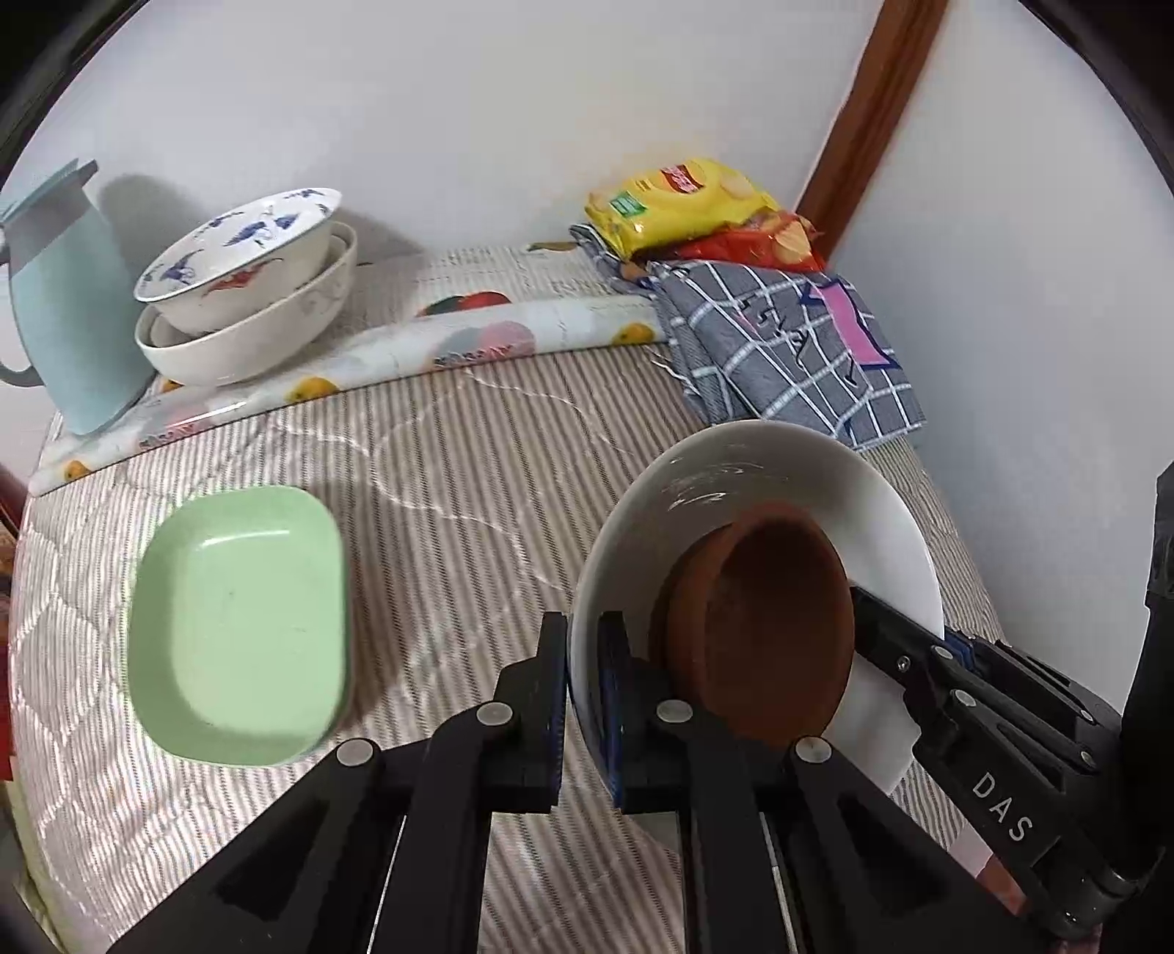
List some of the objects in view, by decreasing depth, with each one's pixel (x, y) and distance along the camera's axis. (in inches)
yellow snack bag: [693, 198], 13.9 in
red snack bag: [780, 239], 13.8 in
blue checkered cloth: [745, 342], 11.3 in
white bowl: [250, 347], 8.7 in
green square plate: [237, 650], 7.2 in

